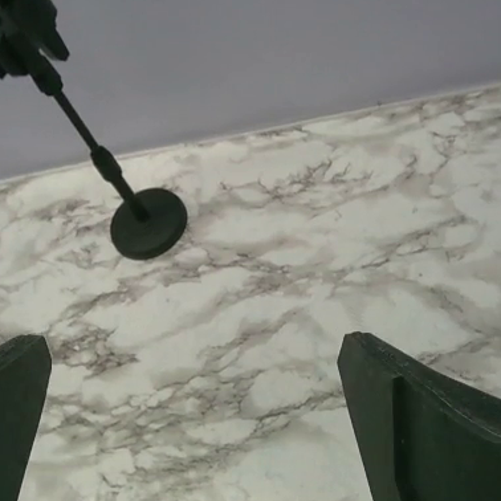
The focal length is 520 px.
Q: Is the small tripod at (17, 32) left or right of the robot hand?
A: Left.
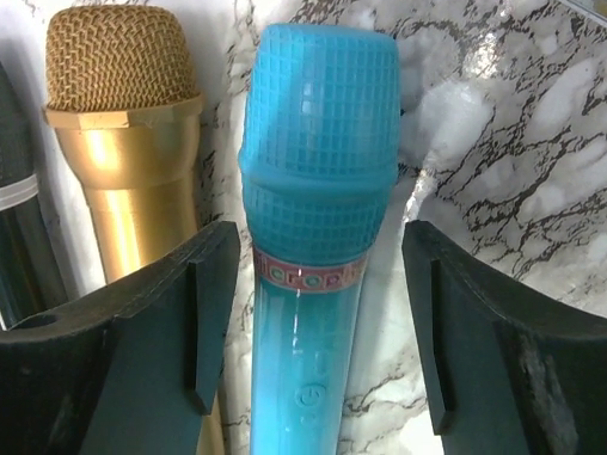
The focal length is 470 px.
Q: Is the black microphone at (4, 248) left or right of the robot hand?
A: Left.
